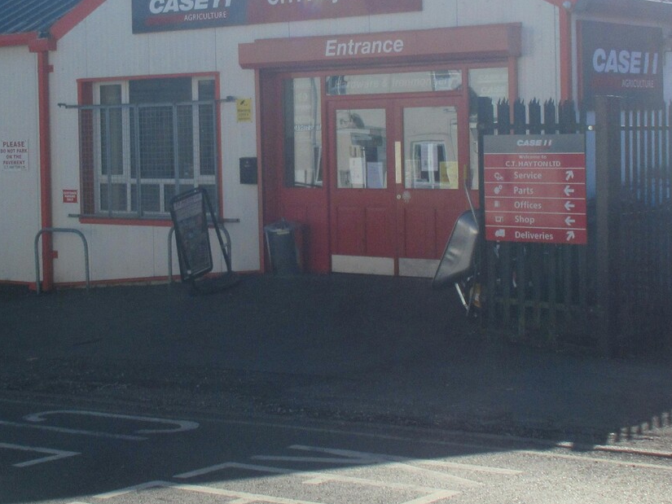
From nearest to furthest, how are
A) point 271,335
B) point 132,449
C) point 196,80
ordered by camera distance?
point 132,449, point 271,335, point 196,80

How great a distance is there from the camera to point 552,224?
425 inches

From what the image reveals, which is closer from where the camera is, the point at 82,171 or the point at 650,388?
the point at 650,388

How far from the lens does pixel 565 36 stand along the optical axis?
12.3 m

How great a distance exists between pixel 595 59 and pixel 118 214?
21.8 feet

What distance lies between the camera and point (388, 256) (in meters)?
14.2

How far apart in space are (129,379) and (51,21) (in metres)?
8.01

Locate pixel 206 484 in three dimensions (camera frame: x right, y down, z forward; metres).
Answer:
(-0.71, 1.25, 6.97)

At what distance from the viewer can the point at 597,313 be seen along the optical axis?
35.0 ft

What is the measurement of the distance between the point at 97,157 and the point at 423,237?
16.1ft

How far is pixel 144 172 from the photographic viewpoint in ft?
52.6

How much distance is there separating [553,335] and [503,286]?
2.07 feet

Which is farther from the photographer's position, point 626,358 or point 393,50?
point 393,50

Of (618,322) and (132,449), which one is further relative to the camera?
(618,322)

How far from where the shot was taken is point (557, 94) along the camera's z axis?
12.4m

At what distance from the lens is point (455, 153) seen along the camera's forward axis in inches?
537

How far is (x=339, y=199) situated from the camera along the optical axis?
571 inches

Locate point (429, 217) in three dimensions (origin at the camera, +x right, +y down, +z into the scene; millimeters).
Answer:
(1011, -383, 13850)

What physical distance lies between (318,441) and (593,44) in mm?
5982

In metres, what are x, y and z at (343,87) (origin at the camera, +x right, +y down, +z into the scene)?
(0.08, -1.88, 14.38)

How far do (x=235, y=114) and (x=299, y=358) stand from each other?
4.73m

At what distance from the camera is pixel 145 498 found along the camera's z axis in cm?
666

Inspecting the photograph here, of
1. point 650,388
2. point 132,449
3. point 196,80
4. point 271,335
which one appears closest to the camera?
point 132,449
